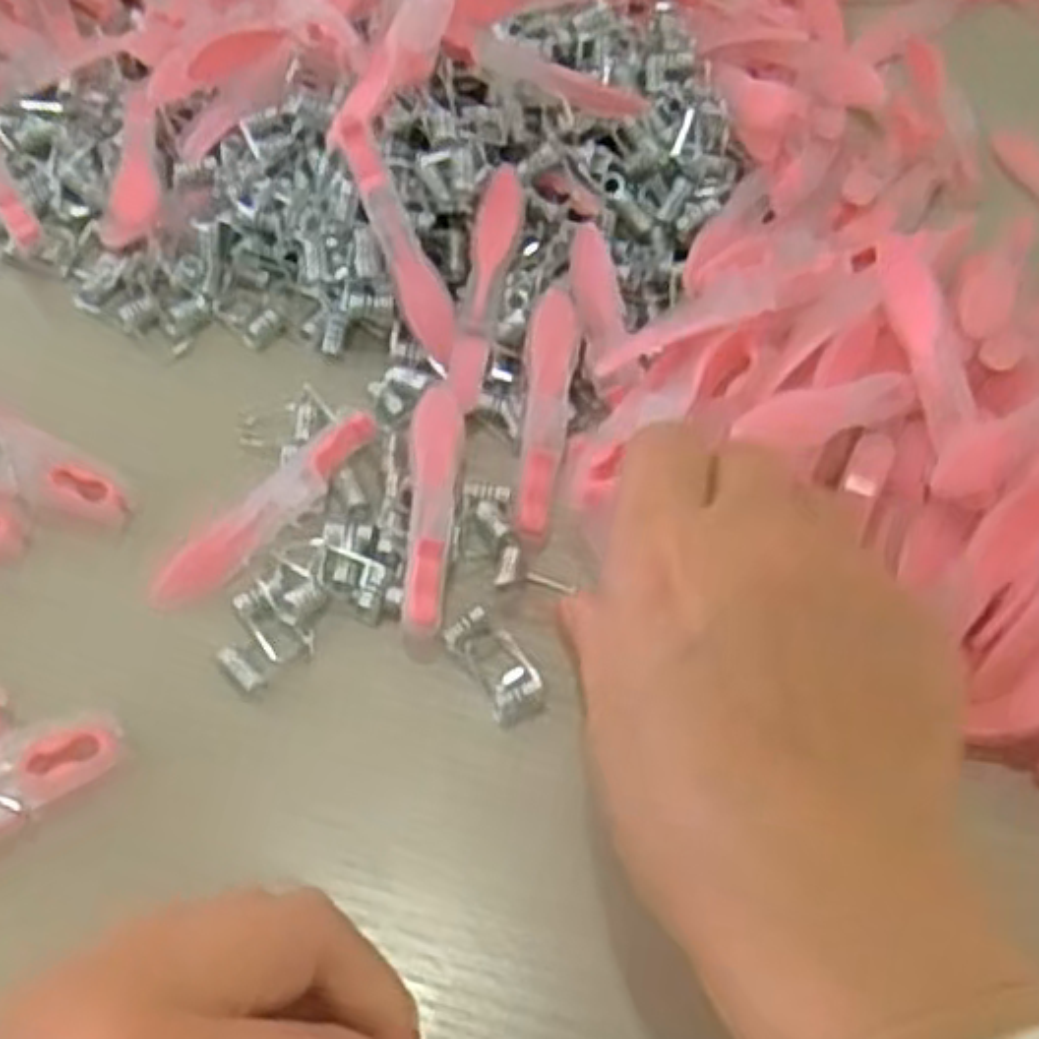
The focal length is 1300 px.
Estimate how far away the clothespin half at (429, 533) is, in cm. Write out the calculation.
Endpoints: (444, 384), (415, 651)
True size ≈ 7.4 cm
Size in pixels = sqrt((444 - 415)^2 + (651 - 384)^2) = 269 px
Distance = focal length * true size / size in pixels = 1300 * 7.4 / 269 = 35.8 cm
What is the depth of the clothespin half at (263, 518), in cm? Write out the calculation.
Endpoints: (157, 602), (375, 421)
True size ≈ 7.9 cm
Size in pixels = sqrt((375 - 157)^2 + (602 - 421)^2) = 283 px
Distance = focal length * true size / size in pixels = 1300 * 7.9 / 283 = 36.3 cm
